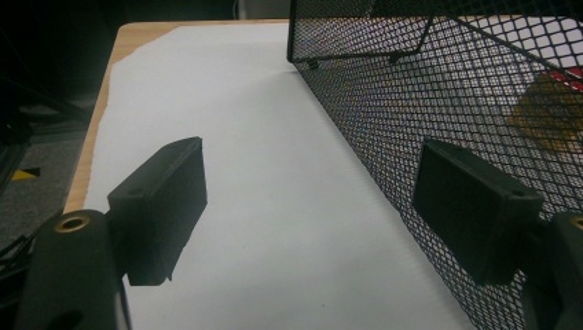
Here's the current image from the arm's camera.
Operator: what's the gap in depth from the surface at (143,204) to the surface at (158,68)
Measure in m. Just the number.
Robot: 0.242
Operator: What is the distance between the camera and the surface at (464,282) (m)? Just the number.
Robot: 0.151
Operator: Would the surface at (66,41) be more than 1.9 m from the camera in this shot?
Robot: nope
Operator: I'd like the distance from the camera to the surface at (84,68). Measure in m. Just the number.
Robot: 1.216
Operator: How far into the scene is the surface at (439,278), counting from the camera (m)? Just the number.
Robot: 0.159
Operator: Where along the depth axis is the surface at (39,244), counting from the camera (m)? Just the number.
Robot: 0.061
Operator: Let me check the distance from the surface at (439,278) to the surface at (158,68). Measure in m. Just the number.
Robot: 0.313
